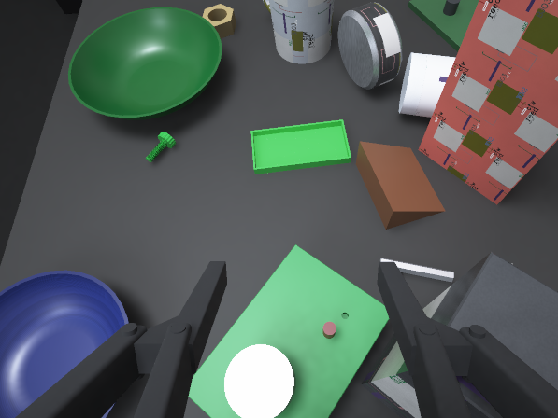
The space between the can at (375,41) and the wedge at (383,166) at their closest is 7.3 cm.
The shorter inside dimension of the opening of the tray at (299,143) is 4.7 cm.
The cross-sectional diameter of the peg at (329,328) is 0.9 cm.
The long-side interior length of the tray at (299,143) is 9.8 cm.
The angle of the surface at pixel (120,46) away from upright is 45°.
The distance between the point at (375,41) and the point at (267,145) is 15.1 cm.
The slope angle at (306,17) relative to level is 89°.
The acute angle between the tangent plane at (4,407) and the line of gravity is 59°.
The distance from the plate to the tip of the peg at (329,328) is 1.8 cm.
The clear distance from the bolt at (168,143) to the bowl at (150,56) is 1.6 cm.
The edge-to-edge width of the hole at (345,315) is 0.5 cm.
